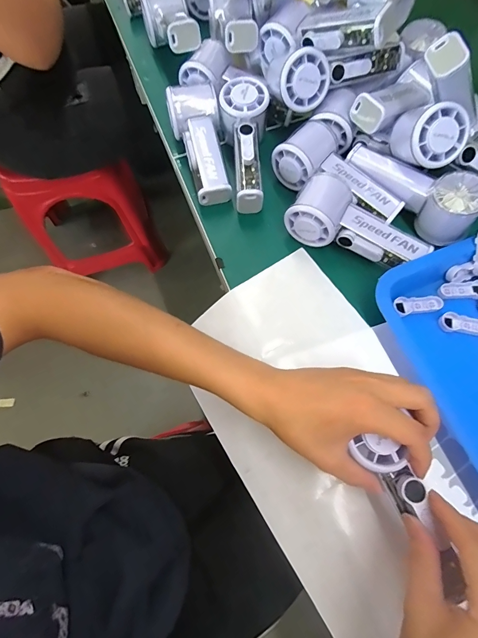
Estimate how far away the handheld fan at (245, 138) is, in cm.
41.4
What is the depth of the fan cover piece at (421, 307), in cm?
35.7
